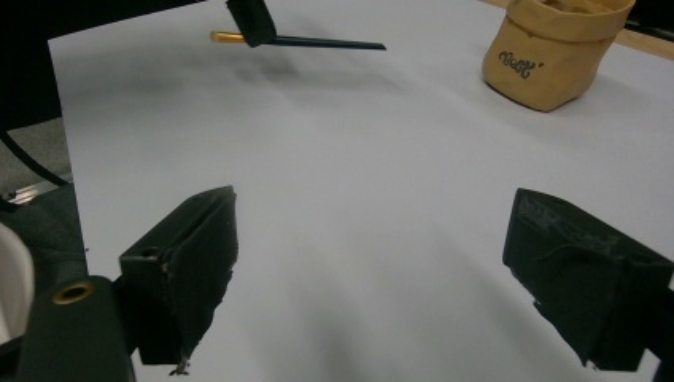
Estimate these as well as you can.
### From the pouch near [558, 54], how far is the surface at [307, 115]?
A: 131 millimeters
B: 290 millimeters
C: 195 millimeters
C

### What distance separates the surface at [428, 174] from the camera?
A: 155 millimeters
B: 239 millimeters
C: 100 millimeters
B

### Can you tell how far the pouch near [558, 54] is from the camera?
A: 117 millimeters
B: 248 millimeters
C: 171 millimeters
D: 81 millimeters
B

